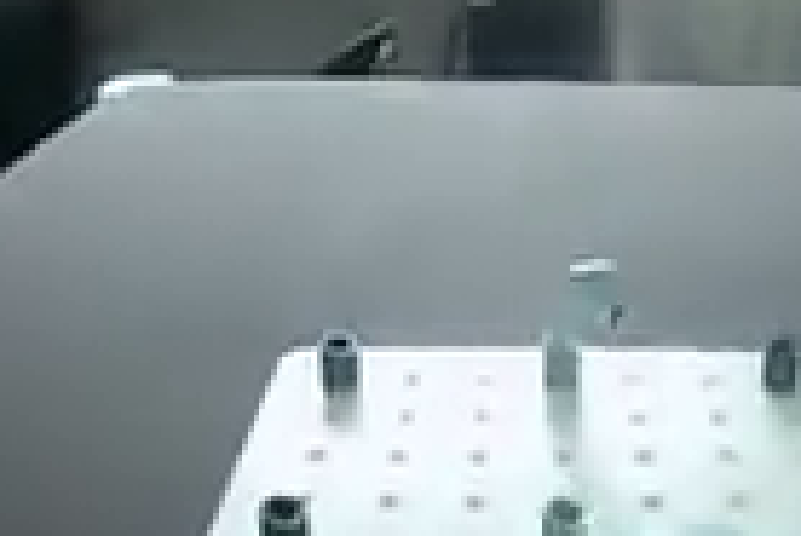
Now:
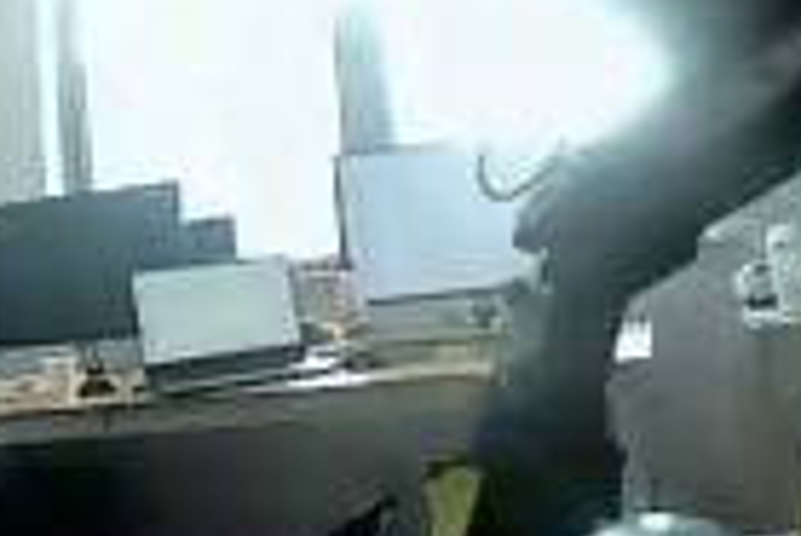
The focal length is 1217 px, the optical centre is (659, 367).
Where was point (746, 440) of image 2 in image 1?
[741, 13]
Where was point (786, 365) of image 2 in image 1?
out of view
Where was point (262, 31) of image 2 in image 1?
out of view
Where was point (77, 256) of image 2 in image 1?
out of view
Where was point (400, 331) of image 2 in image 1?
out of view
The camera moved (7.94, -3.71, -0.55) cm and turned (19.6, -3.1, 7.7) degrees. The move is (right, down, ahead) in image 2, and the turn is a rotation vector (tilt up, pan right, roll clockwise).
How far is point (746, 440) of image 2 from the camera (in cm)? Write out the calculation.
In image 1: (741, 13)
Lens distortion: too large to triangulate
Depth: about 252.2 cm
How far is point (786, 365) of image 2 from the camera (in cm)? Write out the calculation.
In image 1: out of view, so can't triangulate
Depth: about 240.7 cm
